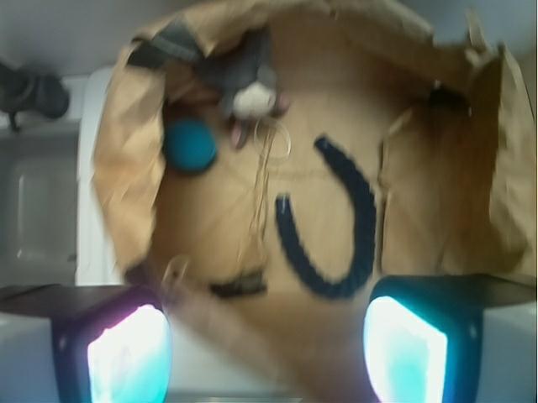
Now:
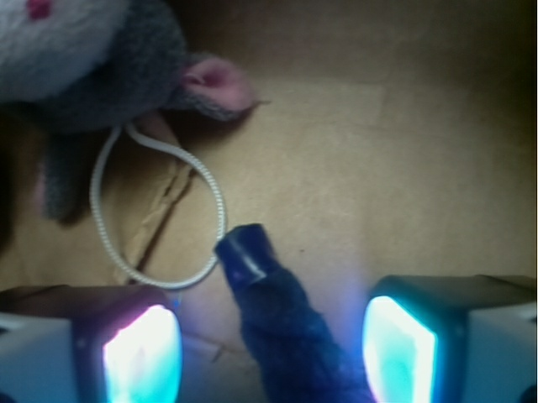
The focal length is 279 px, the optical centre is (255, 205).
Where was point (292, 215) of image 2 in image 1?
[308, 134]
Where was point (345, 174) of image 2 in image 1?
[320, 120]
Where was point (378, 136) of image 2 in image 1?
[328, 107]
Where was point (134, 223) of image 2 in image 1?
[262, 144]
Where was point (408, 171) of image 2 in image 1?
[338, 117]
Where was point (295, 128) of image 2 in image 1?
[304, 108]
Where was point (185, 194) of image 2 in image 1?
[275, 133]
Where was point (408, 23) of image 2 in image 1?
[334, 73]
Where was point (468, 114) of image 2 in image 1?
[354, 97]
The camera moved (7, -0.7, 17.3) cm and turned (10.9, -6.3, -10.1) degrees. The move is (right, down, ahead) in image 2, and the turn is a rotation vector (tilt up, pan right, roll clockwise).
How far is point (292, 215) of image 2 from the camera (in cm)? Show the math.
In image 1: (308, 134)
Lens distortion: small
Without the rotation = (308, 134) rotated by (-10.9, 6.3, 10.1) degrees = (346, 200)
Shift in x = 346 - 292 = 54 px
Pixels from centre = 346 - 255 = 91 px
Depth = (focal length * move right - pixels from centre * move ahead) / shift = (279 * 7 - 91 * 17.3) / 54 = (1953 - 1574.3) / 54 = 378.7 / 54 = 7.0 cm
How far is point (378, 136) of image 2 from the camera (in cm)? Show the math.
In image 1: (328, 107)
Lens distortion: small
Without the rotation = (328, 107) rotated by (-10.9, 6.3, 10.1) degrees = (369, 177)
Shift in y = 177 - 136 = 41 px
Pixels from centre = 177 - 205 = -28 px
Depth = (focal length * move down - pixels from centre * move ahead) / shift = (279 * (-0.7) - (-28) * 17.3) / 41 = (-195.3 - (-484.4)) / 41 = 289.1 / 41 = 7.1 cm
